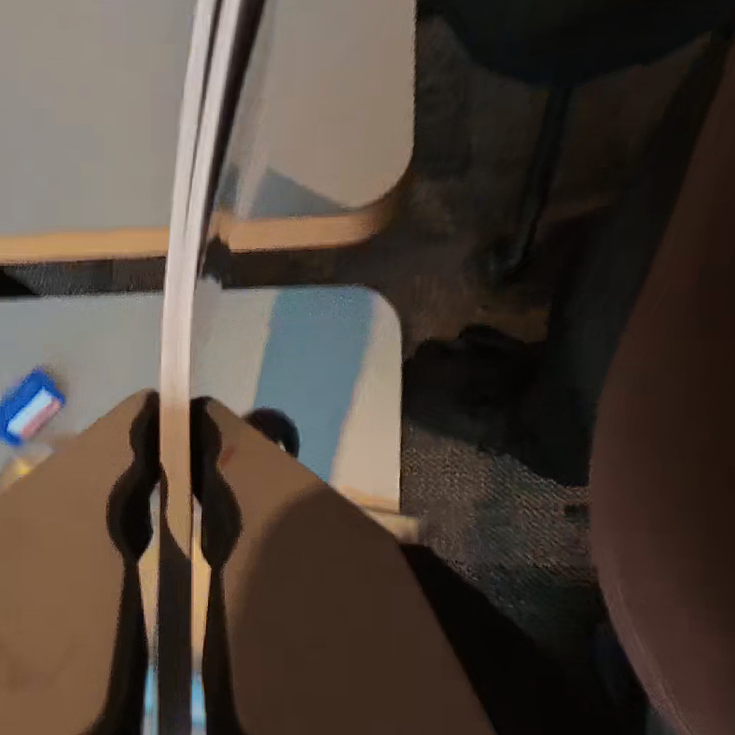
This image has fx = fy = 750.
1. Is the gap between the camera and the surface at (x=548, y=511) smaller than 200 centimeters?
Yes
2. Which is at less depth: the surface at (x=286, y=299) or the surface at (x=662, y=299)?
The surface at (x=662, y=299) is closer.
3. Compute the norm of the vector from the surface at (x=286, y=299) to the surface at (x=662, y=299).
Close to 16.8 centimeters.
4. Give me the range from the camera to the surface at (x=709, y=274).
That's 23.7 centimeters.
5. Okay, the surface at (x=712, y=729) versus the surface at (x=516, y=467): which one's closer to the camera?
Should be the surface at (x=712, y=729).
